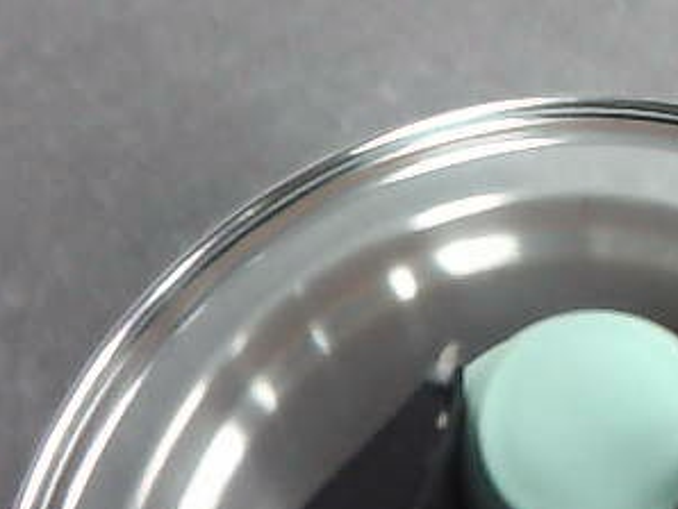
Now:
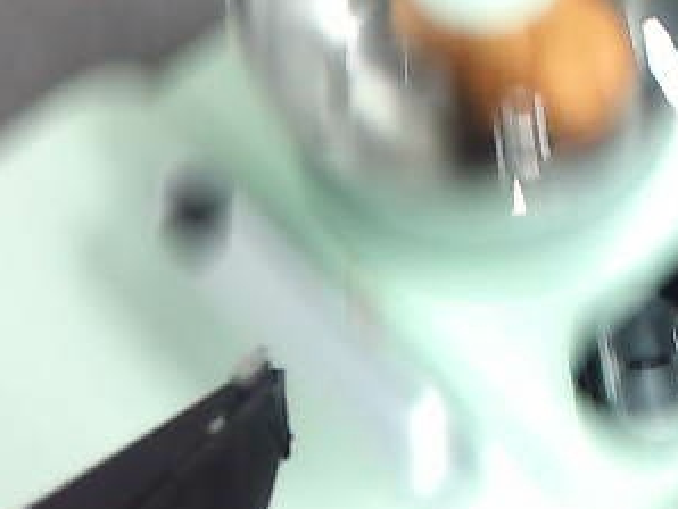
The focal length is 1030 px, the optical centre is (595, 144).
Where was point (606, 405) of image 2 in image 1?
out of view
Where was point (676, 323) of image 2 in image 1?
out of view
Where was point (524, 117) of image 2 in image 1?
out of view
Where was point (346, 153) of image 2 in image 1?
out of view
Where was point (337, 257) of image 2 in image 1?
out of view
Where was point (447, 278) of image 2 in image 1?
out of view
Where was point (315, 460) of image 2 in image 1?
out of view
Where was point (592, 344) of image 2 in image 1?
out of view
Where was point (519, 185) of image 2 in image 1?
out of view
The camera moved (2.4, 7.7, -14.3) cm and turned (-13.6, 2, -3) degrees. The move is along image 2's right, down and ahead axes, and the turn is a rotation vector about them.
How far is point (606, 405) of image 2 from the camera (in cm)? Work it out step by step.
Same point in image 1: out of view, so can't triangulate
Depth ~ 36.1 cm
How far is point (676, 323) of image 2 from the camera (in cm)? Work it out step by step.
Same point in image 1: out of view, so can't triangulate
Depth ~ 36.7 cm
